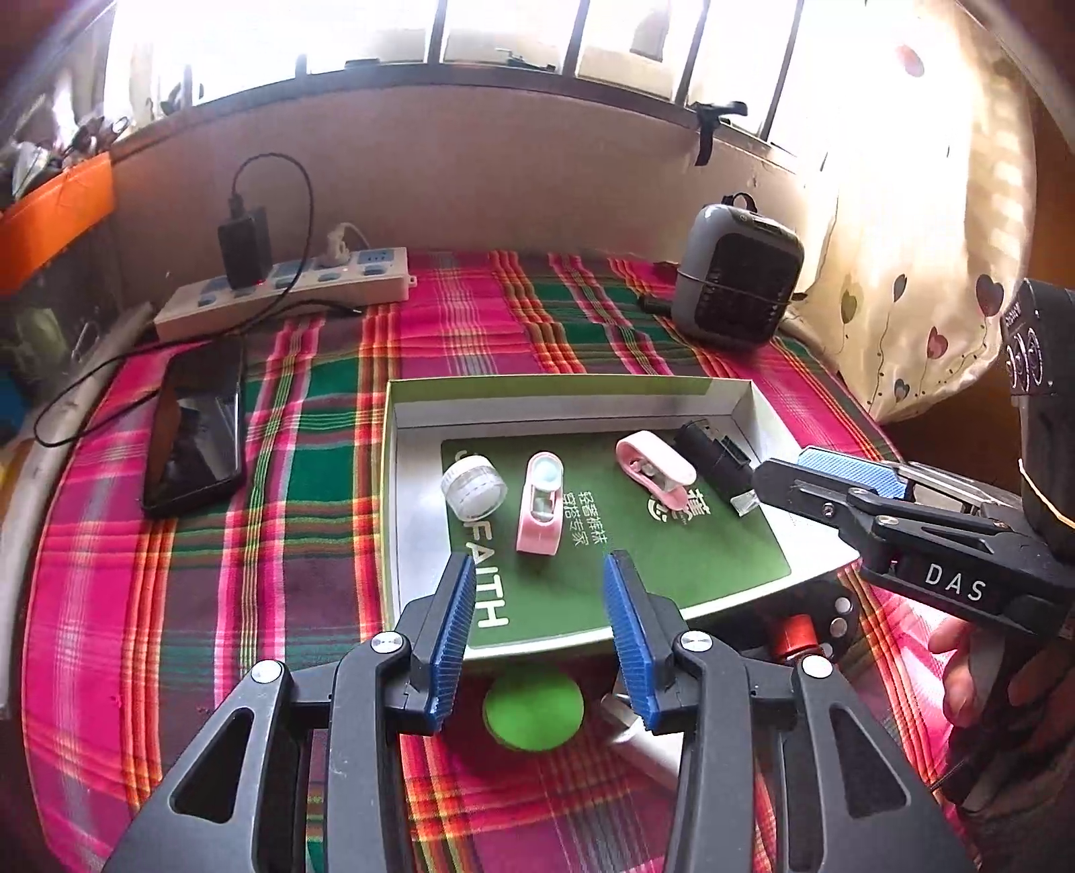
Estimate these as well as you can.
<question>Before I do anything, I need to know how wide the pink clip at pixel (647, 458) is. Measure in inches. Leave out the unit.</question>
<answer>1.0</answer>
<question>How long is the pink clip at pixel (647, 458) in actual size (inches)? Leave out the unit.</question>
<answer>1.8</answer>
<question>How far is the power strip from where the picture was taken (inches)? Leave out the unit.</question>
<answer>12.1</answer>
